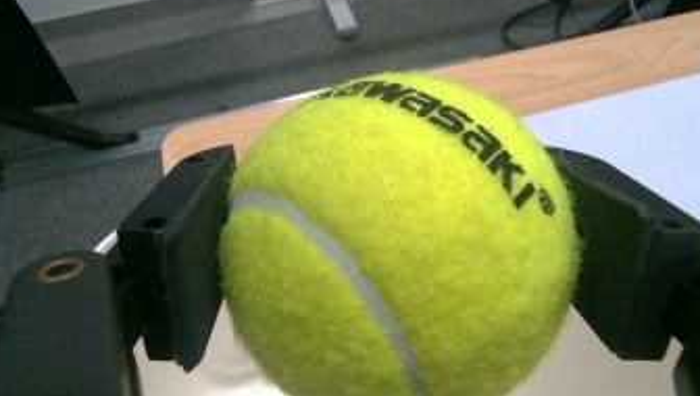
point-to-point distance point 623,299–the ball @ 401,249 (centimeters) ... 5.0
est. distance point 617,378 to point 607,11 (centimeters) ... 170.9
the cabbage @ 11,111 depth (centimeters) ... No cabbage visible.
